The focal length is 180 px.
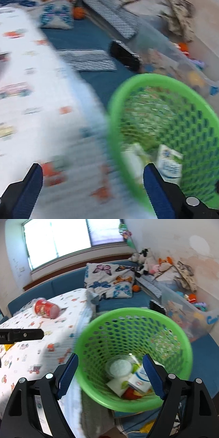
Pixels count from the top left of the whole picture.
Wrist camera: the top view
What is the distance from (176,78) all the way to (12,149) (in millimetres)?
652

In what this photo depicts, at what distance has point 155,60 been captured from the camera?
743 millimetres

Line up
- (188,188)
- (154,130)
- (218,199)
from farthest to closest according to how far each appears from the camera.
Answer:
(154,130)
(188,188)
(218,199)

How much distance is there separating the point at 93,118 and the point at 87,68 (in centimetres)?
54.8

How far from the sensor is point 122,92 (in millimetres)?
278

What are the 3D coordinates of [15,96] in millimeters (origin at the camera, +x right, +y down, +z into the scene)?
(-129, -19, 226)

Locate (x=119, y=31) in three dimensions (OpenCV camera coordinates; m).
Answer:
(0.056, -0.414, 0.903)

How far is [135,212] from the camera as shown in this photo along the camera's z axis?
185 millimetres

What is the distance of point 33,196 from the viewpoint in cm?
8.6

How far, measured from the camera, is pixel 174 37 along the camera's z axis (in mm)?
872

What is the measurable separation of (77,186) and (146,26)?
699 millimetres

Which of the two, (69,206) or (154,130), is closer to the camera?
(69,206)

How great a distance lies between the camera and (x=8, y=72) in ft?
0.81

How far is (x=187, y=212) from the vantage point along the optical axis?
0.07 metres

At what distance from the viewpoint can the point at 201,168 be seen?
1.156ft

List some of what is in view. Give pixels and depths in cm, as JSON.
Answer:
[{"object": "milk carton", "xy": [169, 164], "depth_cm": 37.9}, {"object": "green basket", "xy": [214, 126], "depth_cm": 34.4}]

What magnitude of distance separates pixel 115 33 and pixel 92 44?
0.15 meters
